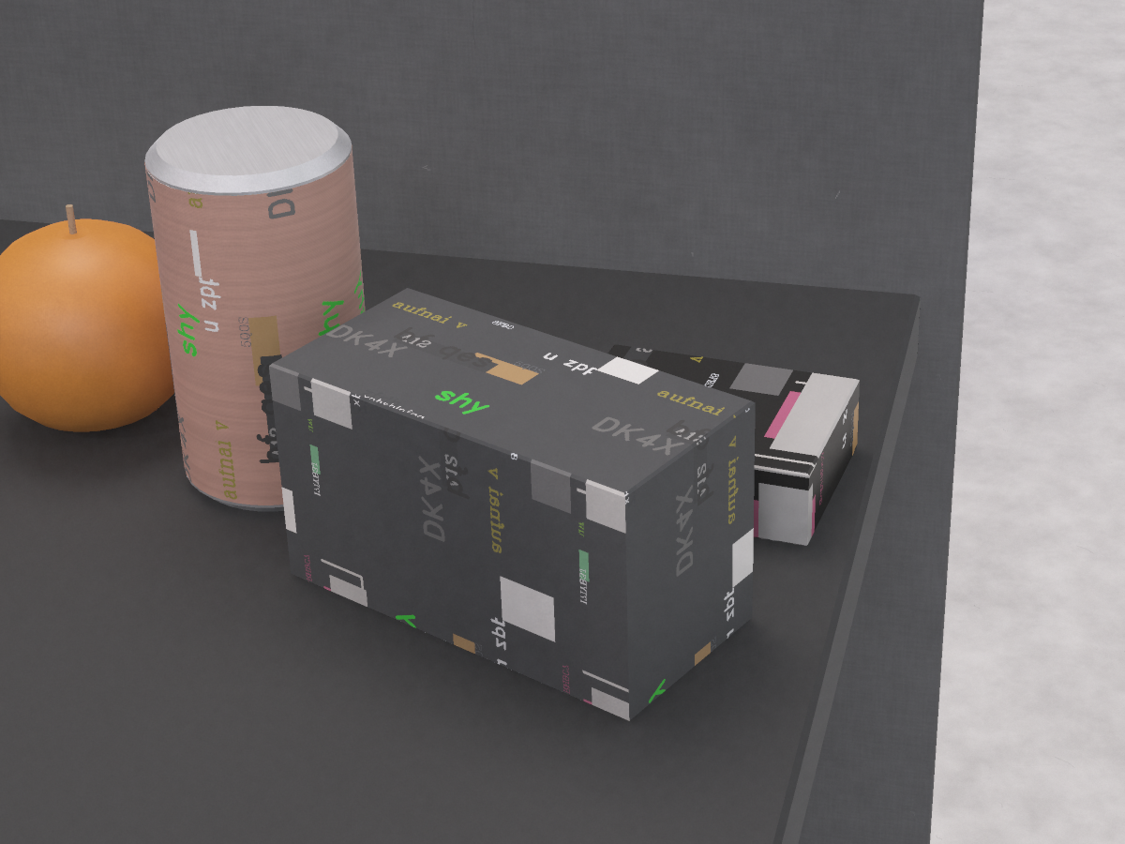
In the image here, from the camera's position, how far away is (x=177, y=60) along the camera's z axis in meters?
1.021

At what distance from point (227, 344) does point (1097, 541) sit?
5.148ft

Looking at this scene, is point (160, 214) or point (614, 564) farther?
point (160, 214)

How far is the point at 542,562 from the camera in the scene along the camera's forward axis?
647mm

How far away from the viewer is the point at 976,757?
1882 millimetres

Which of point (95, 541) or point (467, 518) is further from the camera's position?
point (95, 541)

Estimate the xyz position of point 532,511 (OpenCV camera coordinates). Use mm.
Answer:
(-8, 25, 641)

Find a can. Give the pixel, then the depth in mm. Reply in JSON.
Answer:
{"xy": [248, 277], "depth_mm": 712}

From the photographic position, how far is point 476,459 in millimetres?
647

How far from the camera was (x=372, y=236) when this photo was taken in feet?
3.416

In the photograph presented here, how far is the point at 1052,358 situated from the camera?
248.3 cm

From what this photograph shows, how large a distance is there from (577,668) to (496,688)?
2.8 centimetres

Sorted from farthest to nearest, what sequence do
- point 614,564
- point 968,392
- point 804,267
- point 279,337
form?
point 968,392 → point 804,267 → point 279,337 → point 614,564

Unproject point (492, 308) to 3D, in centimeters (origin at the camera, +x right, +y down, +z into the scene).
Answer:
(-2.7, -4.5, 88.7)

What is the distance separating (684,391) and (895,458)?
385mm

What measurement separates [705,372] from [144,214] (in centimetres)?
38.7

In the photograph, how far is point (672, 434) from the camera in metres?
0.643

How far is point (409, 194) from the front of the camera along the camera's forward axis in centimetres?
102.6
